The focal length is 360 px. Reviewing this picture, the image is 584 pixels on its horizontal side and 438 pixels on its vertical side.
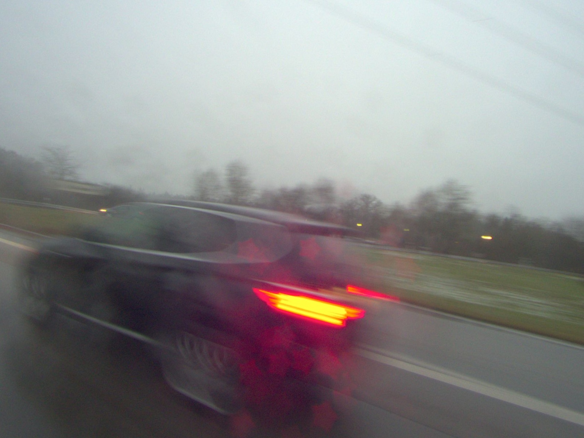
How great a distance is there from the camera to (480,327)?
8.11 metres

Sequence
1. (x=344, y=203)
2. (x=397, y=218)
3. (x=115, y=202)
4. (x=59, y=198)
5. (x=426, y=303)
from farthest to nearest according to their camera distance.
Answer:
(x=397, y=218)
(x=344, y=203)
(x=115, y=202)
(x=59, y=198)
(x=426, y=303)

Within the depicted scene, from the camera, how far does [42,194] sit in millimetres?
13645

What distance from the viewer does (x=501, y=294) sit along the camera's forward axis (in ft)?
80.9

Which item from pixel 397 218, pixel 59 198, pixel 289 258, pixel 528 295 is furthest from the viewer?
pixel 397 218

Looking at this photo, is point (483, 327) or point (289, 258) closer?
point (289, 258)

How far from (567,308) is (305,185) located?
177 ft

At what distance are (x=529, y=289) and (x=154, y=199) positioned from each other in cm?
2574

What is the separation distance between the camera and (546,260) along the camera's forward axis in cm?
5862

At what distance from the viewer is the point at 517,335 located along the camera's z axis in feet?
26.0

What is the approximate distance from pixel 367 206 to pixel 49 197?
48.2 metres

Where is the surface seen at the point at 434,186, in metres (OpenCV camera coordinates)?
(21.67, -4.78, 54.64)

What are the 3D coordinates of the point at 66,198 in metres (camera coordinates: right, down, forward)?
(-8.79, -0.79, 14.16)

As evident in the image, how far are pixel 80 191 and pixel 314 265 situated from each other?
14813 millimetres

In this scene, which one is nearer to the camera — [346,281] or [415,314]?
[346,281]

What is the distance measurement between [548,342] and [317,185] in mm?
49375

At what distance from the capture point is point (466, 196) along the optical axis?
53426mm

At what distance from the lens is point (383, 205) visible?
208ft

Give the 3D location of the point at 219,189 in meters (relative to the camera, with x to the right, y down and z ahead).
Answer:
(-10.70, -4.14, 53.58)

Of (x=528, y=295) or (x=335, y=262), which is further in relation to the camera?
(x=528, y=295)

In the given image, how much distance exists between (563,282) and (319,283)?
1617 inches

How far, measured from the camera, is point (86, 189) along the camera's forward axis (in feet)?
48.1

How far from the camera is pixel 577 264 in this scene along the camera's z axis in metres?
48.0
